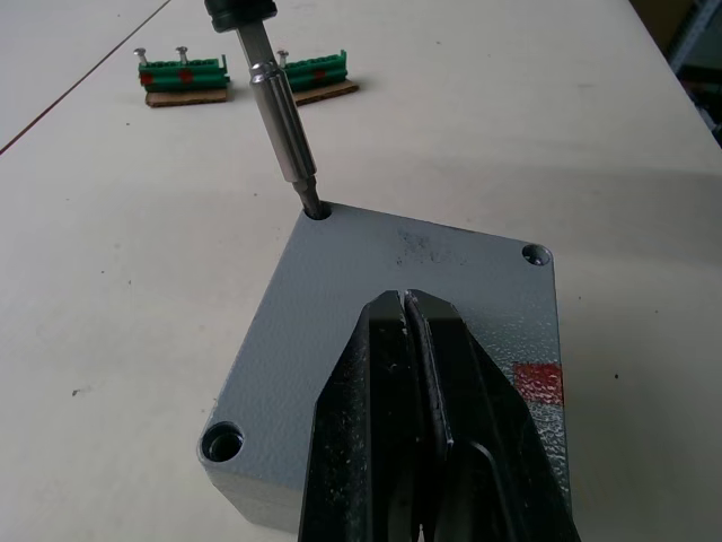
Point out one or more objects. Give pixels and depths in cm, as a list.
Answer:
- lid (440,254): 12.1 cm

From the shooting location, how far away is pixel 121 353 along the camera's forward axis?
0.505ft

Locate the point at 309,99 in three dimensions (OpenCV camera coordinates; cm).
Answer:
(-2.9, -9.8, 25.8)

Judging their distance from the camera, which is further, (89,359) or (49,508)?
(89,359)

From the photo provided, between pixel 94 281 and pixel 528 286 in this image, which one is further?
pixel 94 281

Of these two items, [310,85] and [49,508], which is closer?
[49,508]

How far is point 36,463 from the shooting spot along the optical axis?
0.130 metres

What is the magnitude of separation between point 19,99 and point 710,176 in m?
0.383

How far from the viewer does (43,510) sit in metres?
0.123

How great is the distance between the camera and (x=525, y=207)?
215mm

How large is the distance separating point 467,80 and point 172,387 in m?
0.251

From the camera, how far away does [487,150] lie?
0.791 feet

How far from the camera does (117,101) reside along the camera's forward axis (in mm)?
249

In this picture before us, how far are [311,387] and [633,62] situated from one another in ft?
1.165

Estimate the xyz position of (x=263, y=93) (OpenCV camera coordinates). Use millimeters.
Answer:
(-21, -38, 95)

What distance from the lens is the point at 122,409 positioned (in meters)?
0.142

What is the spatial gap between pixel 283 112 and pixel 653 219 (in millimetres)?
200

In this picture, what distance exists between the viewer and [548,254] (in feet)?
0.390
